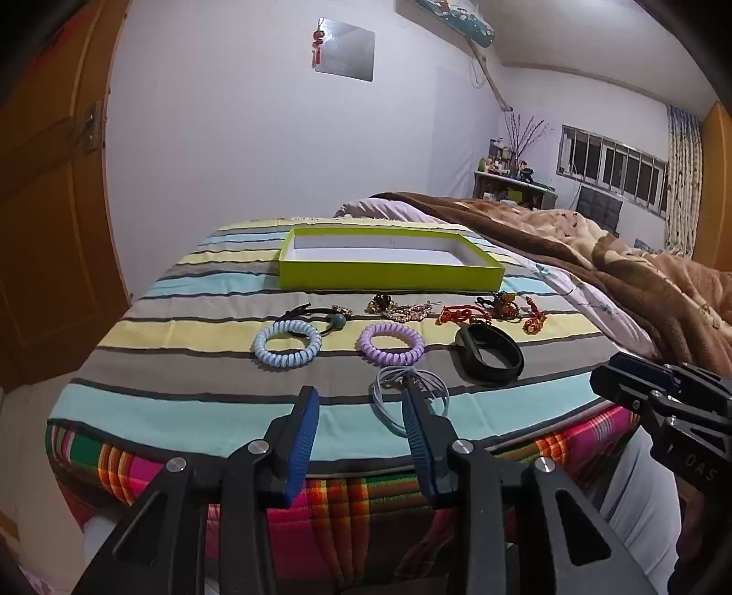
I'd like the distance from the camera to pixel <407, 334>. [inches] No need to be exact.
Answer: 9 in
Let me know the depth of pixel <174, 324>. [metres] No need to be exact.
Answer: 0.23 m
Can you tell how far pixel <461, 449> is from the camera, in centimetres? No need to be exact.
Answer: 7 cm
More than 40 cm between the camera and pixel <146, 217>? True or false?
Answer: true
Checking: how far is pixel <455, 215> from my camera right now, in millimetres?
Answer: 821 mm
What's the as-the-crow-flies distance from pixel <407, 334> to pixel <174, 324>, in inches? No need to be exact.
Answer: 9 in
